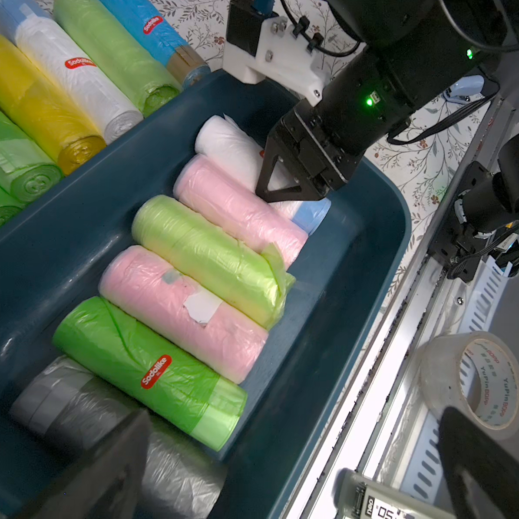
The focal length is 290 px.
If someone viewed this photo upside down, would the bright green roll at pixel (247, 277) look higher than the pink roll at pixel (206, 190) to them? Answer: Yes
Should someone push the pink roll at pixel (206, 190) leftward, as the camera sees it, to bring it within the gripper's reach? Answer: No
